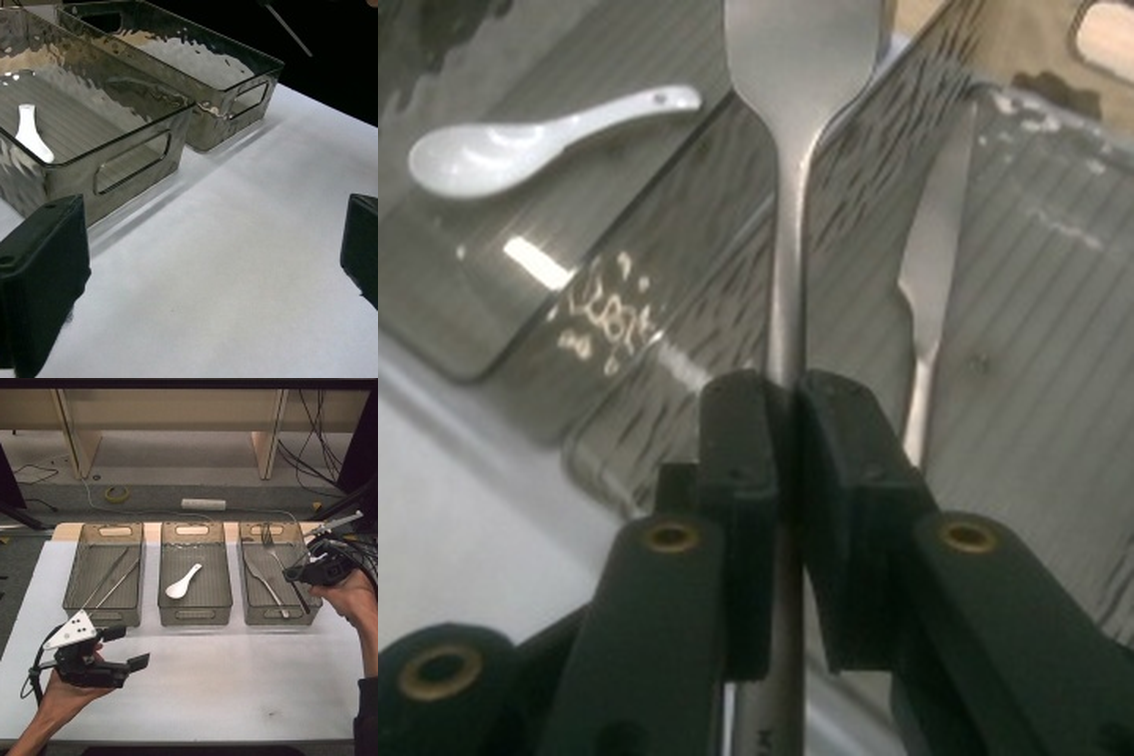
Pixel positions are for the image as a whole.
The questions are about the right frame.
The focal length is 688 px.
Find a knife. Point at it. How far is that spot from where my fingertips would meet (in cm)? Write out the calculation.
Where the fingertips would meet: pixel (774, 418), depth: about 11.2 cm
Knife: pixel (933, 297), depth: about 27.8 cm
Ahead = object depth - fingertip depth = 27.8 - 11.2 = 16.6 cm
Right of the fingertips: about 7.8 cm
Down from the fingertips: about -3.9 cm
Straight-line distance = sqrt(ahead^2 + right^2 + down^2) = sqrt(16.6^2 + 7.8^2 + (-3.9)^2) = 18.8 cm
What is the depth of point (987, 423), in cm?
25.7
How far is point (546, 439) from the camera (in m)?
0.274
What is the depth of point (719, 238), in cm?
28.3
